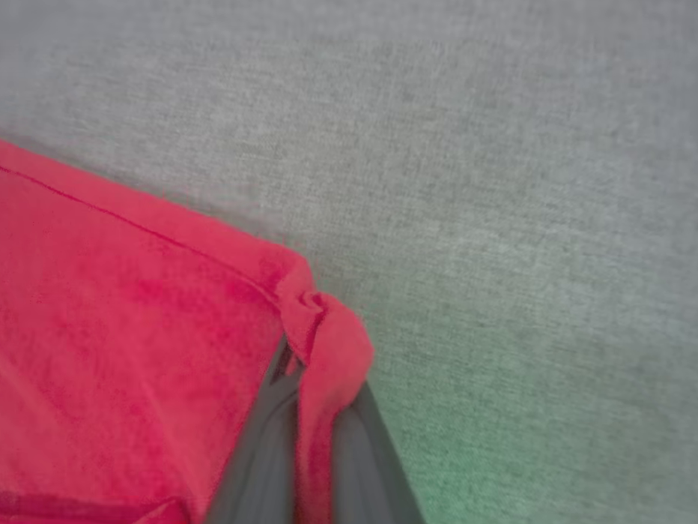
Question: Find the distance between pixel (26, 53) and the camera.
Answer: Somewhere near 14.6 cm.

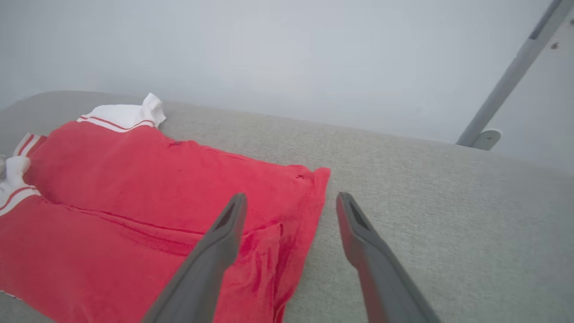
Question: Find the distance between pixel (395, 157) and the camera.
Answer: Somewhere near 30.0 cm.

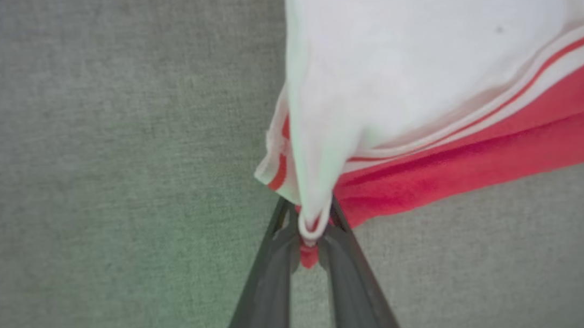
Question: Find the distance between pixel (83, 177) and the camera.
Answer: Somewhere near 9.4 cm.

